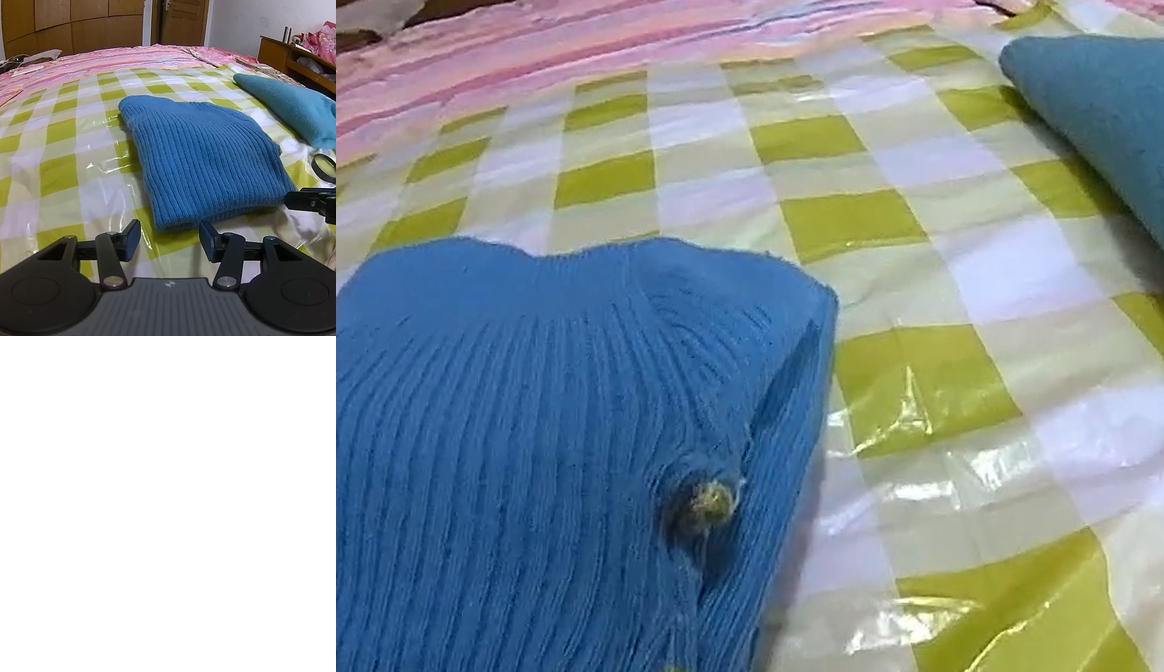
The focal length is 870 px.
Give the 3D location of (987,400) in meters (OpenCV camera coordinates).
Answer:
(0.077, 0.019, 0.275)

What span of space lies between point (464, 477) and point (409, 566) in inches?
1.02

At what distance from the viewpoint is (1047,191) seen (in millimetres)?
381

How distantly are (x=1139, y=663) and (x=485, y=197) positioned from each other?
1.393 ft

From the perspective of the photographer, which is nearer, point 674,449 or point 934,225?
point 674,449

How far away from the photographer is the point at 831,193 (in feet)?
1.345

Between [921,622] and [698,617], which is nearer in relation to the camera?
[698,617]

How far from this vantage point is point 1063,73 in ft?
1.302

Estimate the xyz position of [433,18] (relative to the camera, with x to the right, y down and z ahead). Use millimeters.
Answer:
(-827, -912, 2197)

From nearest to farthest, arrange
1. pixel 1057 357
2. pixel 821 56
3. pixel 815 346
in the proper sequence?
pixel 815 346 → pixel 1057 357 → pixel 821 56

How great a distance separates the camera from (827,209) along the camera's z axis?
39.5 cm

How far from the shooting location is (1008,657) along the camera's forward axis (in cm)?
19.2

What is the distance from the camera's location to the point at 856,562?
227mm

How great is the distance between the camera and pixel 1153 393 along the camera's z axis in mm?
265

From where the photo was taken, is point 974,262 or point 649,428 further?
point 974,262

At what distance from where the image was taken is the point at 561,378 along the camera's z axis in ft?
0.724

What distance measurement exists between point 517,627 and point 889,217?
25.9 cm

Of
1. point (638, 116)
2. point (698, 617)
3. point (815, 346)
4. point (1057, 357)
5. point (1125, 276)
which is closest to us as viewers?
point (698, 617)

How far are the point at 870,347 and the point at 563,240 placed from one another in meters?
0.181

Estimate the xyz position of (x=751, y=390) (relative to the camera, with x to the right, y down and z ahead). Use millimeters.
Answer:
(1, 14, 226)

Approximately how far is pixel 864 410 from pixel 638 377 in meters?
0.091

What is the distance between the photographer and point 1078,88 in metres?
0.377

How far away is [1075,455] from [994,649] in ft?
0.251
